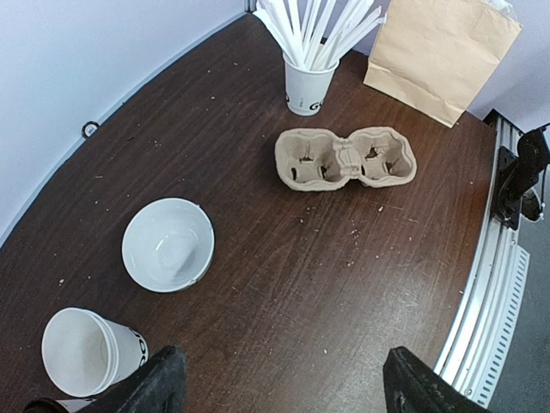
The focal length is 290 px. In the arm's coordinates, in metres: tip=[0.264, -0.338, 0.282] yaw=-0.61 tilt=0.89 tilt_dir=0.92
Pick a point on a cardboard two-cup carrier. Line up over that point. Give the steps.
Cardboard two-cup carrier: pixel (346, 159)
Going straight down, the gripper lands at: (276, 353)
Gap right in the picture ≈ 0.098 m
Gap up in the picture ≈ 0.259 m
Picture right, in the arm's axes = (cos(yaw), sin(yaw)) = (cos(-0.61), sin(-0.61)) = (0.820, -0.573)
Picture up, in the arm's axes = (-sin(yaw), cos(yaw)) = (0.573, 0.820)
Move = gap right × picture right + gap up × picture up = 0.098 × (0.820, -0.573) + 0.259 × (0.573, 0.820) = (0.229, 0.156) m
Goal = tip + move = (0.264, -0.338) + (0.229, 0.156) = (0.493, -0.182) m
Length of the move = √(0.229² + 0.156²) = 0.277 m
Already lined up (within 0.02 m)? 0.277 ≥ 0.02, so no
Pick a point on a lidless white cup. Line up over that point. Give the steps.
Lidless white cup: pixel (87, 351)
Going straight down, the gripper lands at: (276, 353)
Gap right in the picture ≈ -0.204 m
Gap up in the picture ≈ -0.019 m
Picture right, in the arm's axes = (cos(yaw), sin(yaw)) = (cos(-0.61), sin(-0.61)) = (0.820, -0.573)
Picture up, in the arm's axes = (-sin(yaw), cos(yaw)) = (0.573, 0.820)
Move = gap right × picture right + gap up × picture up = -0.204 × (0.820, -0.573) + (-0.019) × (0.573, 0.820) = (-0.178, 0.101) m
Goal = tip + move = (0.264, -0.338) + (-0.178, 0.101) = (0.086, -0.237) m
Length of the move = √((-0.178)² + 0.101²) = 0.205 m
Already lined up (within 0.02 m)? 0.205 ≥ 0.02, so no
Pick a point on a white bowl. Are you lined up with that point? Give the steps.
White bowl: pixel (167, 243)
Going straight down, the gripper lands at: (276, 353)
Gap right in the picture ≈ -0.149 m
Gap up in the picture ≈ 0.134 m
Picture right, in the arm's axes = (cos(yaw), sin(yaw)) = (cos(-0.61), sin(-0.61)) = (0.820, -0.573)
Picture up, in the arm's axes = (-sin(yaw), cos(yaw)) = (0.573, 0.820)
Move = gap right × picture right + gap up × picture up = -0.149 × (0.820, -0.573) + 0.134 × (0.573, 0.820) = (-0.045, 0.195) m
Goal = tip + move = (0.264, -0.338) + (-0.045, 0.195) = (0.219, -0.143) m
Length of the move = √((-0.045)² + 0.195²) = 0.200 m
Lined up (within 0.02 m)? 0.200 ≥ 0.02, so no
